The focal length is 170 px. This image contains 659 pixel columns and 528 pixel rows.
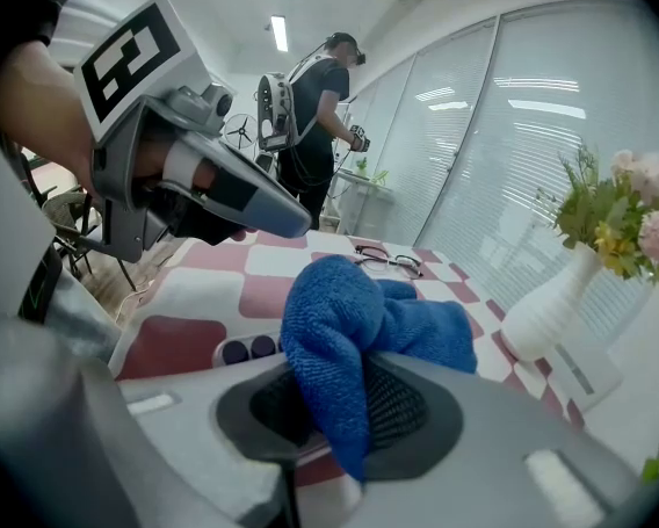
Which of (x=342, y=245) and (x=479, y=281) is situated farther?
(x=479, y=281)

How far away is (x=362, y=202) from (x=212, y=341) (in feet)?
6.88

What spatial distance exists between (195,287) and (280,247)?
133 mm

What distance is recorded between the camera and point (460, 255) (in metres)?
0.79

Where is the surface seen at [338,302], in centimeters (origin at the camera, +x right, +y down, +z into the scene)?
(0.4, 1.9, 8.5)

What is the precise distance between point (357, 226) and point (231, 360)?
6.932ft

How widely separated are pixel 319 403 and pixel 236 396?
0.04 m

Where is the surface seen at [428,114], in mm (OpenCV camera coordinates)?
(756, -1182, 987)

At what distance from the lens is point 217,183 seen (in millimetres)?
82

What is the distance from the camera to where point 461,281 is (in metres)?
0.34

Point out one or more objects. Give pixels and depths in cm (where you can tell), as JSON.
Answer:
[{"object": "person", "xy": [319, 118]}, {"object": "calculator", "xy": [239, 351], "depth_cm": 10.2}, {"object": "cloth", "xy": [347, 339], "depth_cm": 8.3}]

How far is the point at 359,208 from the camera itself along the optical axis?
2019mm

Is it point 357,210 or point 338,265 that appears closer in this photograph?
point 338,265

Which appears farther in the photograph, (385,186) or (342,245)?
(385,186)

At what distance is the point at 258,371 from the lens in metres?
0.07

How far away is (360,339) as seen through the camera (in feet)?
0.29

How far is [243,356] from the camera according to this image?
0.327 ft

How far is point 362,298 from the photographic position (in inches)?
3.56
